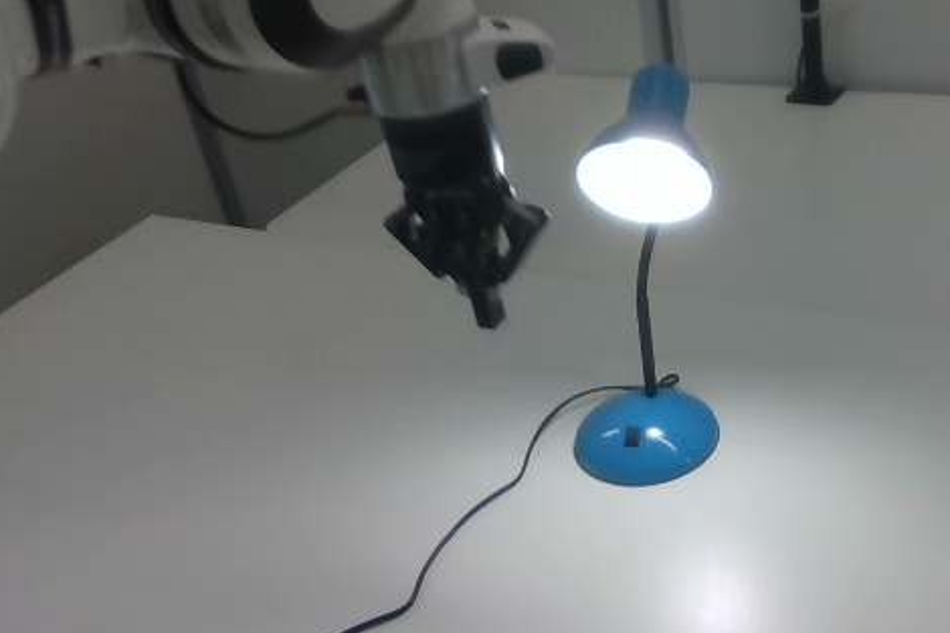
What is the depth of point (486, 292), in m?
0.903
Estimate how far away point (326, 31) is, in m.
0.695
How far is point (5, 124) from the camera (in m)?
0.574
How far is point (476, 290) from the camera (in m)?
0.900
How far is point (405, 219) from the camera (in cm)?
89.9
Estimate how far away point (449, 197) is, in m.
0.861
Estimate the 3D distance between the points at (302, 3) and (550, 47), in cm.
18.9
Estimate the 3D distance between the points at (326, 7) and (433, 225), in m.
0.212
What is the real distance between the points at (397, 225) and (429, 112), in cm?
11.4
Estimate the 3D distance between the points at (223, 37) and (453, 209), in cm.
20.9
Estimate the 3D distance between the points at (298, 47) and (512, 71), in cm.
16.2
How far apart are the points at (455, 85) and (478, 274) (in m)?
0.149
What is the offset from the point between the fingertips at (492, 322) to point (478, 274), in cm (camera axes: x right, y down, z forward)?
-0.6, -3.4, -3.8
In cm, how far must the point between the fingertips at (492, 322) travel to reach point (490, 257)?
5.3
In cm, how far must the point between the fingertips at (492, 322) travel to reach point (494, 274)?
5.6
